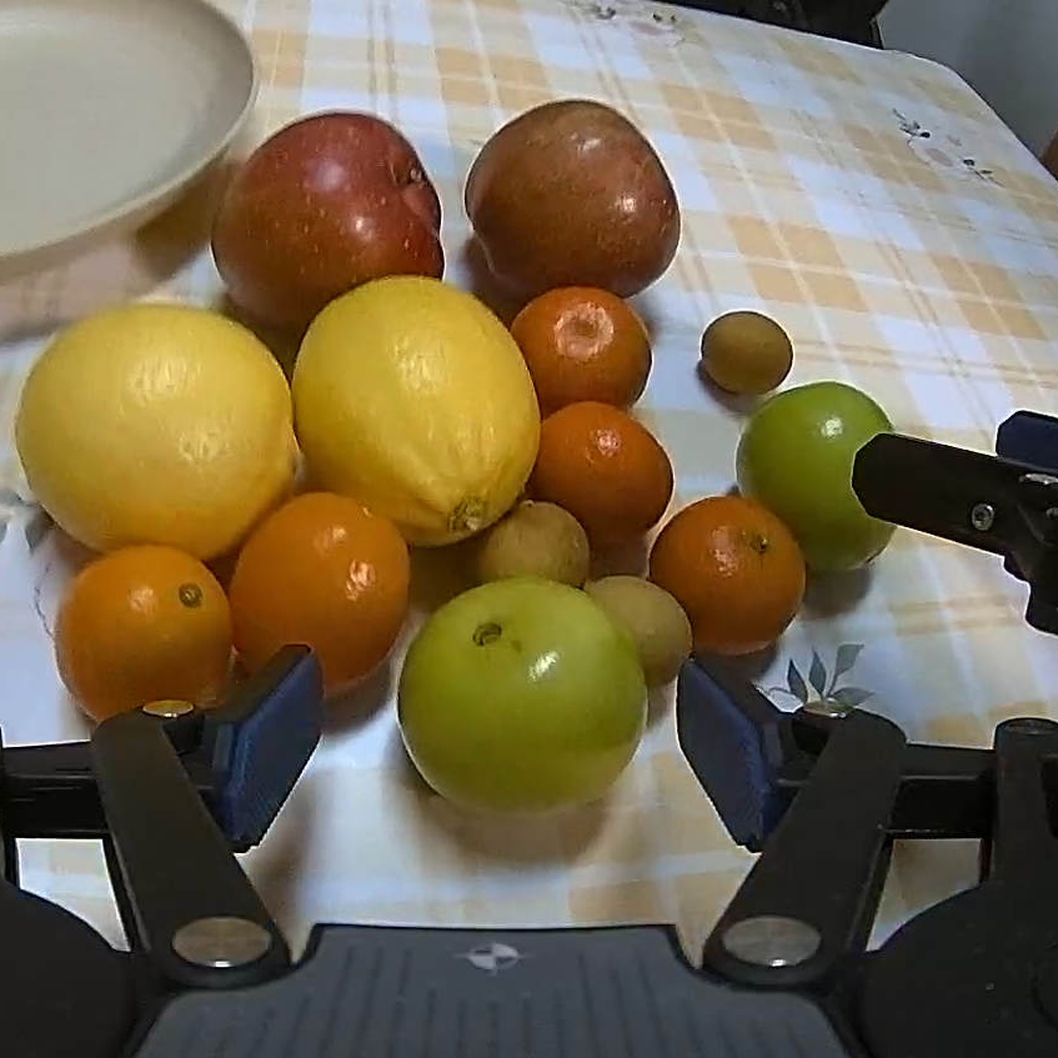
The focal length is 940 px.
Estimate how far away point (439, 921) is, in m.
0.17
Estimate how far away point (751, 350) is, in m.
0.27
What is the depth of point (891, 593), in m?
0.25
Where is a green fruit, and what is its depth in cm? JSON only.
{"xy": [524, 695], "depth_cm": 14.7}
